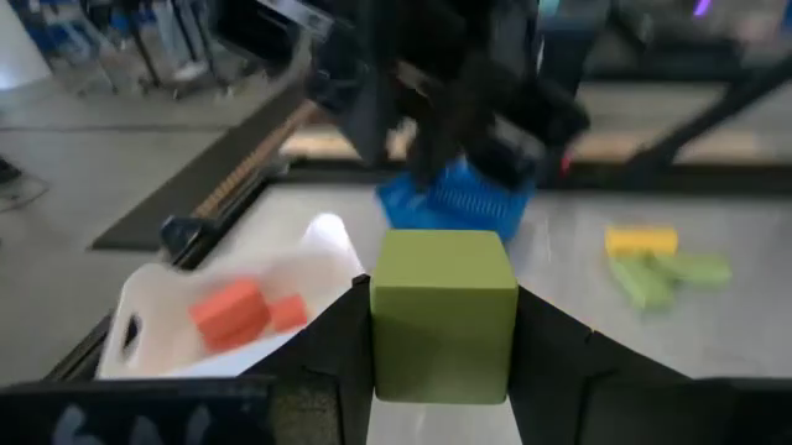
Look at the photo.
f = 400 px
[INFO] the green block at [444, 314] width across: 3.0 cm
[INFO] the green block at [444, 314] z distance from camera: 8.5 cm
